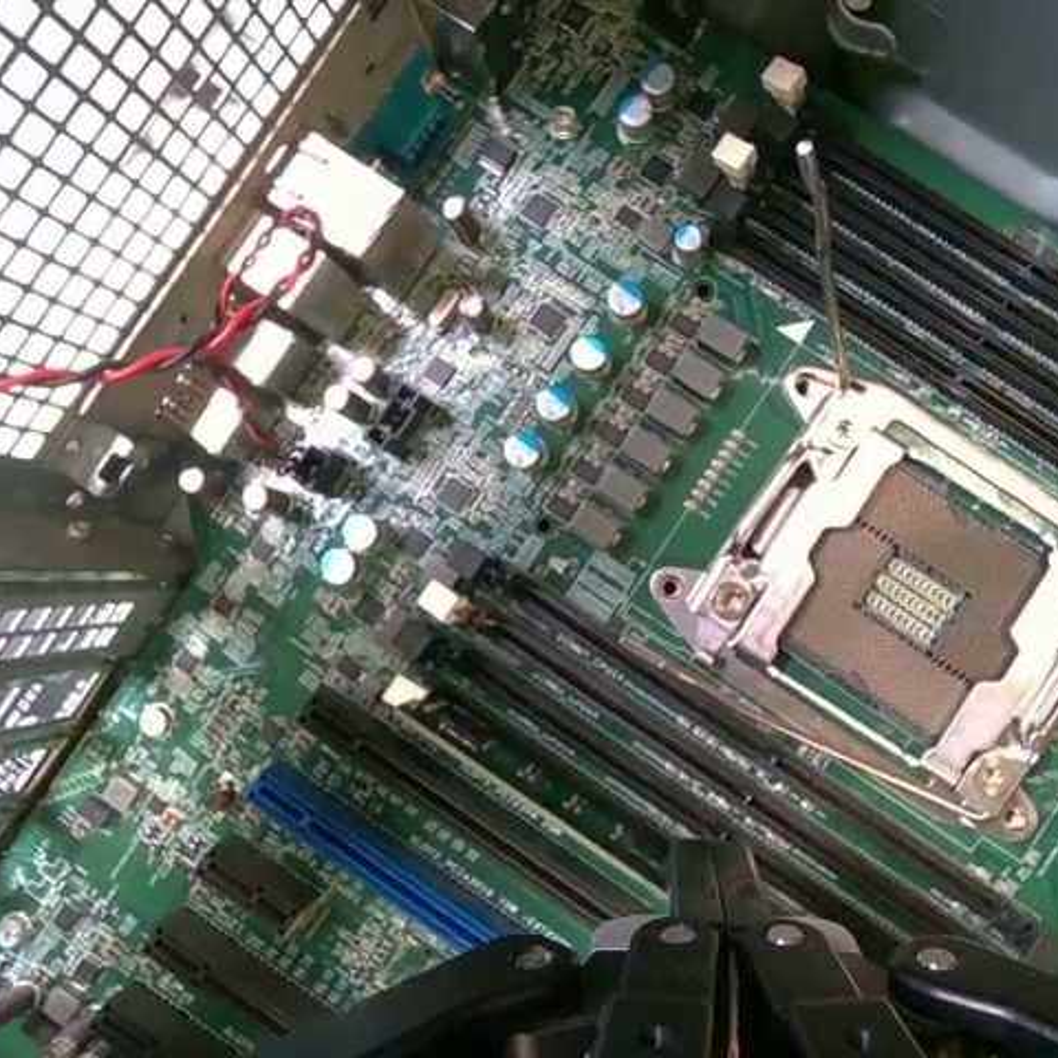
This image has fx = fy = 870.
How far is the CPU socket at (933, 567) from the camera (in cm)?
20.0
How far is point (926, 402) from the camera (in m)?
0.20
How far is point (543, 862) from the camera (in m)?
0.19
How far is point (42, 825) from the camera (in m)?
0.20
